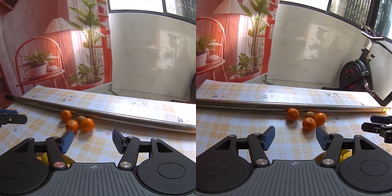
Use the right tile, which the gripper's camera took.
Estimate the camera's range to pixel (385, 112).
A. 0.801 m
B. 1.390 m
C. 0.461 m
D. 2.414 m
C. 0.461 m

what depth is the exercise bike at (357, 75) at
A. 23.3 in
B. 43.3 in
B. 43.3 in

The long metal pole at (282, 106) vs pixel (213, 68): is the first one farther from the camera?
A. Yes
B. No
B. No

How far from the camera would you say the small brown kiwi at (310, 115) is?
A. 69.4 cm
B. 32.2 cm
B. 32.2 cm

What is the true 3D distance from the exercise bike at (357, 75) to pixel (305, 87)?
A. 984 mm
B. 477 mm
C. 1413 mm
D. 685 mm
D. 685 mm

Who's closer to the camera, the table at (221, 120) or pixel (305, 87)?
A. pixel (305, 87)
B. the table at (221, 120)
B. the table at (221, 120)

